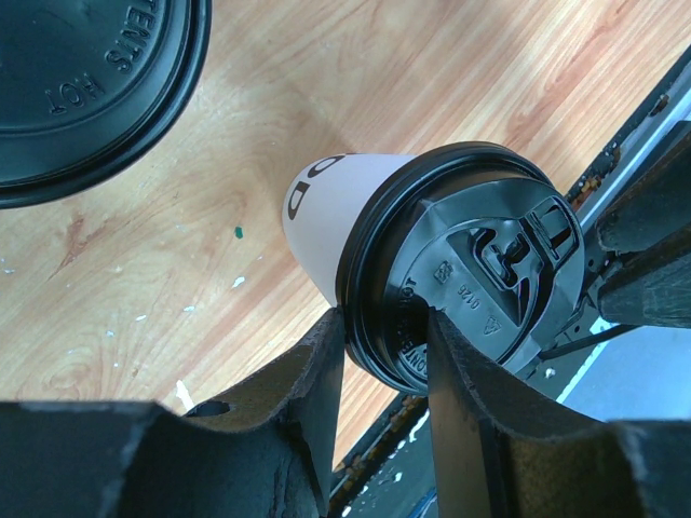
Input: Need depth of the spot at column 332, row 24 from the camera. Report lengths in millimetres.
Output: About 222 mm.
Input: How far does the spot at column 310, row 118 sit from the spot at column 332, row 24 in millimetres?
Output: About 44 mm.
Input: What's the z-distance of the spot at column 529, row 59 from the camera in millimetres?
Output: About 277 mm.
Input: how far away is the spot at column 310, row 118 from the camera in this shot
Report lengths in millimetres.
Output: About 231 mm.
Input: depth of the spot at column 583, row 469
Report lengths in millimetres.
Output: About 36 mm.
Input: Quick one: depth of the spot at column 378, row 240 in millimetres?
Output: About 139 mm.
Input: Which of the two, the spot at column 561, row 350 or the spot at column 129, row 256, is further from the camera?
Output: The spot at column 561, row 350.
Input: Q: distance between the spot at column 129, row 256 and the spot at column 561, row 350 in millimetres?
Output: About 318 mm.
